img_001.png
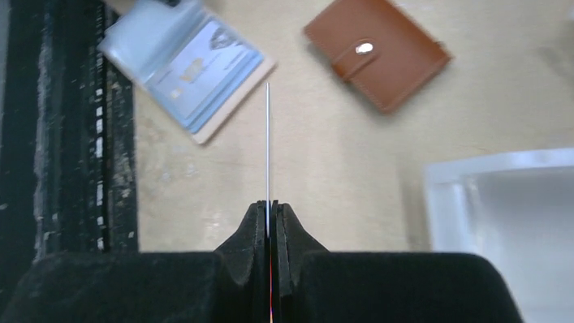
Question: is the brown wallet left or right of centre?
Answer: right

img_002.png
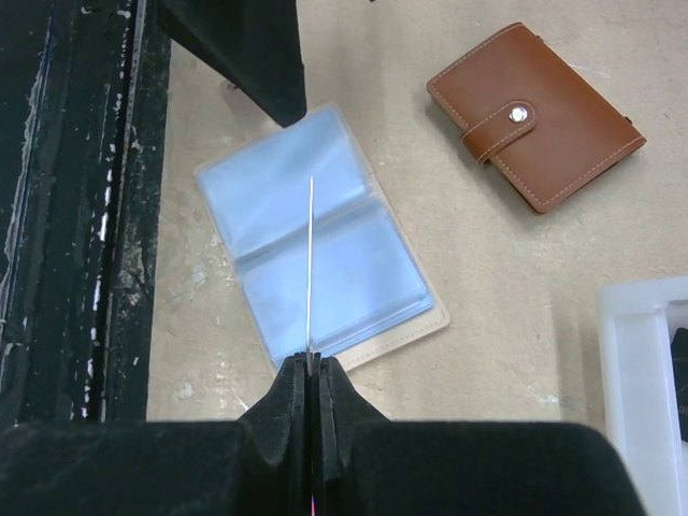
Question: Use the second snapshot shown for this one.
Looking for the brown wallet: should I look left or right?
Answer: right

